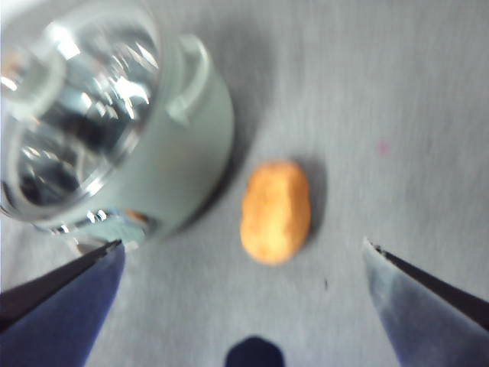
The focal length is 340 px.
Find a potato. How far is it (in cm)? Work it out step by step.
Position in the image: (276, 210)
Edges: (241, 212), (311, 212)
Span in pixels = 311 - 241 = 70 px
Physical span ≈ 6.1 cm
Distance from the camera = focal length · physical span / span in pixels = 340 · 6.1 / 70 = 29.6 cm
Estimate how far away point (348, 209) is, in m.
0.31
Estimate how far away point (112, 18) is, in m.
0.35
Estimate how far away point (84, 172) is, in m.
0.39
